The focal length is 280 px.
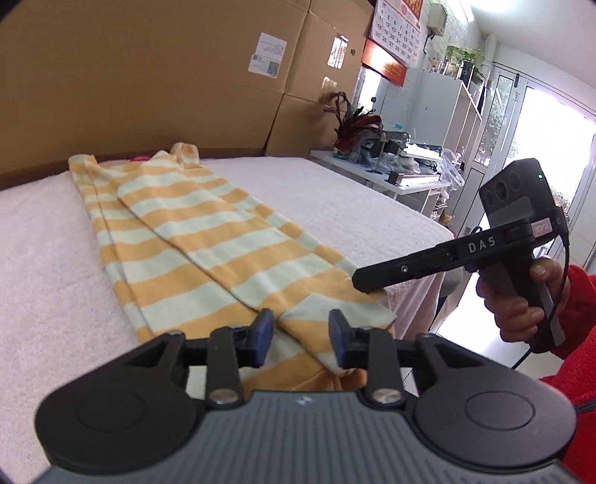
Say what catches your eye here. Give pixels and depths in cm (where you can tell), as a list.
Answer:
- pale pink fleecy blanket (354, 193): 50.3 cm
- striped garment (193, 238): 23.3 cm
- red sleeve (574, 334)

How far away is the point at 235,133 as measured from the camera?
1.783ft

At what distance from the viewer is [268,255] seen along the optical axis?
9.56 inches

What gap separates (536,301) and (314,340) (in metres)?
0.194

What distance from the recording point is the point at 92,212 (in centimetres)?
22.6

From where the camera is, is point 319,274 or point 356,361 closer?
point 356,361

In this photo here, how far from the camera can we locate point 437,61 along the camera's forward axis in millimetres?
1047

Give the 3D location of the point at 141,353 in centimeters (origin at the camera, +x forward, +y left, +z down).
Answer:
(7.2, 5.3, 3.4)

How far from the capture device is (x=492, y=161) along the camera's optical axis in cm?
183.0

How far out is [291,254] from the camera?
25.7 cm

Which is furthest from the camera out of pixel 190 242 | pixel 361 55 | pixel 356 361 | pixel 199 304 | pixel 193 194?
pixel 361 55

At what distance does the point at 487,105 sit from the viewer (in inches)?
67.43

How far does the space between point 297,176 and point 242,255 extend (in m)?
0.316

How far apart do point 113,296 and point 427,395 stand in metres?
0.199

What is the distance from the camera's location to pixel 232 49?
41.0 centimetres

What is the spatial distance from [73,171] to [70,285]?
0.829 ft

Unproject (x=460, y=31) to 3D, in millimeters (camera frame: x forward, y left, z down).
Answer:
(1093, -922, -1294)

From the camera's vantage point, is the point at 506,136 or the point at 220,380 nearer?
the point at 220,380
